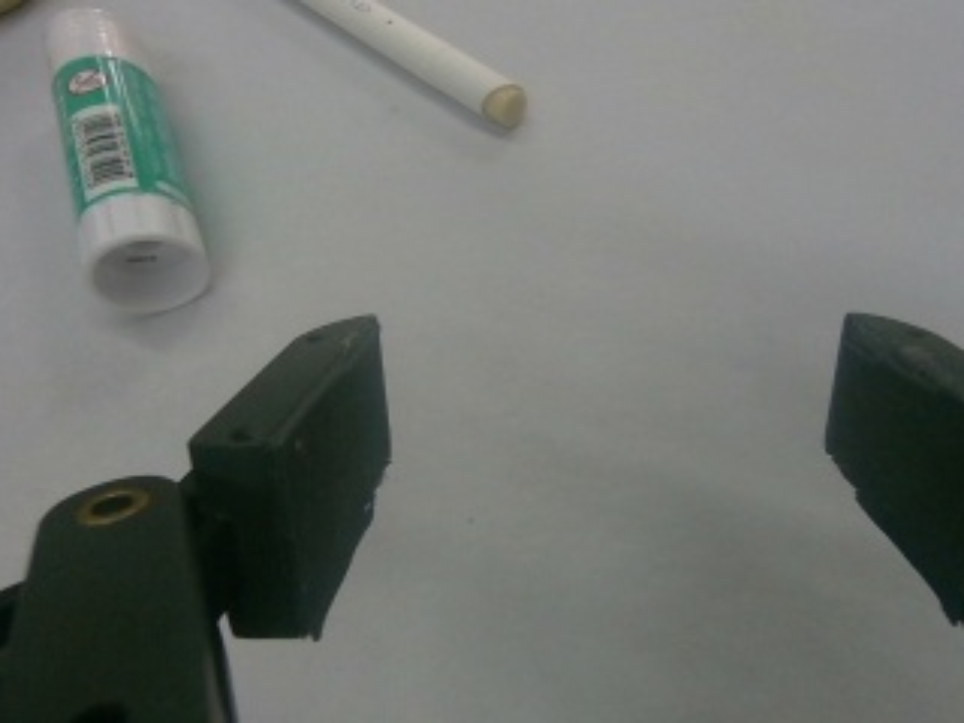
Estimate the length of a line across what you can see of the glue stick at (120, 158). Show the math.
Real span ≈ 2.5 cm
Opposite edges: (70, 173), (174, 143)
Span in the image = √((174 - 70)² + (173 - 143)²) = 108 px
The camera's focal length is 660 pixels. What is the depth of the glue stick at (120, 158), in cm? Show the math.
Distance from the camera = focal length × real span / span in the image = 660 × 2.5 / 108 = 15.3 cm
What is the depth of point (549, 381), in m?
0.148
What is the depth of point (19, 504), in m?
0.137
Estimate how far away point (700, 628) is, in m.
0.121
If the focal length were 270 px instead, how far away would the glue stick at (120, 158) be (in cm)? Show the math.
Distance from the camera = focal length × real span / span in the image = 270 × 2.5 / 108 = 6.2 cm
